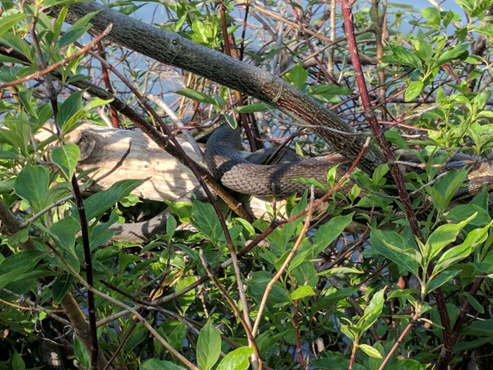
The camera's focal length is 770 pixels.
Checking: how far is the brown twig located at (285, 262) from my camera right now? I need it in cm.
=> Approximately 102.2 cm
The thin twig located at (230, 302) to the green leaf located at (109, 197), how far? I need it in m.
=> Approximately 0.274 m
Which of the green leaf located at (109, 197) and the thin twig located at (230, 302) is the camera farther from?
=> The green leaf
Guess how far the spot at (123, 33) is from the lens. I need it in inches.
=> Approximately 53.0 in
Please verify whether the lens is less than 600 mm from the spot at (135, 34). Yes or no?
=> No
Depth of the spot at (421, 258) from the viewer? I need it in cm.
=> Approximately 110.1 cm
